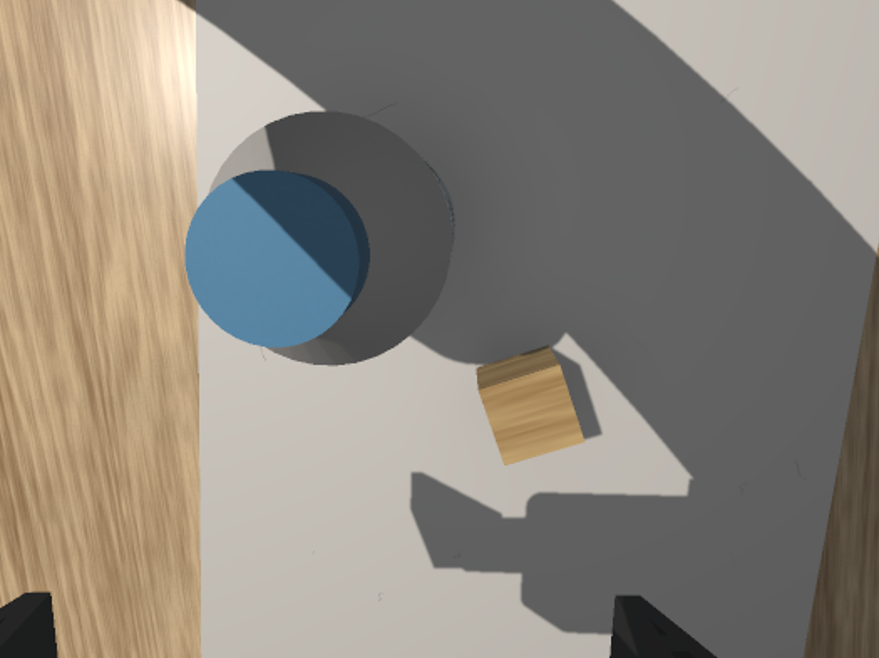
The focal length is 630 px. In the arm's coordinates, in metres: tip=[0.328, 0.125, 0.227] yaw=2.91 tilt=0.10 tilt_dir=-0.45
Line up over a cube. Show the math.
Cube: at (528, 406)
Spot straight below the gripper: (404, 390)
Offset right in the image ≈ 0.046 m
Offset up in the image ≈ 0.006 m (measured parallel to the ground, though from here the point appears below the landing spot)
Image right, in the arm's axes = (cos(yaw), sin(yaw)) = (cos(2.91), sin(2.91)) = (-0.973, 0.230)
Image up, in the arm's axes = (-sin(yaw), cos(yaw)) = (-0.230, -0.973)
Move = offset right × image right + offset up × image up = 0.046 × (-0.973, 0.230) + 0.006 × (-0.230, -0.973) = (-0.046, 0.005) m
New position = tip + move = (0.328, 0.125) + (-0.046, 0.005) = (0.282, 0.130) m
Length of the move = √((-0.046)² + 0.005²) = 0.046 m
Lined up before the move (within 0.02 m)? 0.046 ≥ 0.02, so no
